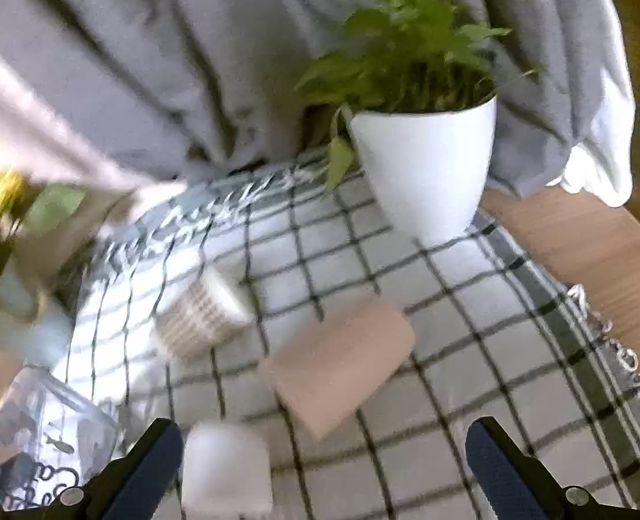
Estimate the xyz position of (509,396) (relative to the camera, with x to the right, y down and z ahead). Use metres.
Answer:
(0.151, 0.103, 0.237)

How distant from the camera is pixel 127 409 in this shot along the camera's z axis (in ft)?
1.050

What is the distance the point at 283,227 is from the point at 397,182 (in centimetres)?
17.3

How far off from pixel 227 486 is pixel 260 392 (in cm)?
11.2

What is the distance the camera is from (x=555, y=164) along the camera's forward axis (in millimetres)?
339

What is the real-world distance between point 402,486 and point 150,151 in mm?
465

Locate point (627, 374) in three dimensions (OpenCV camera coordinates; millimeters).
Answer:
(268, 84, 209)

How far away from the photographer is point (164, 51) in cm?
32.7

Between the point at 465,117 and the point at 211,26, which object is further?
the point at 211,26

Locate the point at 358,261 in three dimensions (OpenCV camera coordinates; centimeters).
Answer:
(4.0, 0.1, 37.2)

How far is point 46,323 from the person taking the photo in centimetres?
37.7

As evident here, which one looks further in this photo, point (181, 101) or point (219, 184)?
point (219, 184)

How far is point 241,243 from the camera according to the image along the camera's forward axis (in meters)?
0.442

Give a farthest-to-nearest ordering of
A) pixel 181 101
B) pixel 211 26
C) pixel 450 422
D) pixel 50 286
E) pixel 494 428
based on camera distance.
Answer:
pixel 50 286 → pixel 181 101 → pixel 211 26 → pixel 450 422 → pixel 494 428

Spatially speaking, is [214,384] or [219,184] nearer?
[214,384]

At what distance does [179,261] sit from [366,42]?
0.356m

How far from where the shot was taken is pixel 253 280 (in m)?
0.394

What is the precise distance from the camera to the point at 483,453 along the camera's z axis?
8.6cm

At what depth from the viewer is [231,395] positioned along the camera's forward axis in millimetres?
304

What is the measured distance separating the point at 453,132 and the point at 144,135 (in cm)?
35.0

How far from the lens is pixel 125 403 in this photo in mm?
325

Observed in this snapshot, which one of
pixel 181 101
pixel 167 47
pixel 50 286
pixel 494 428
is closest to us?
pixel 494 428

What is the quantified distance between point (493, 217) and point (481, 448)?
1.122 feet
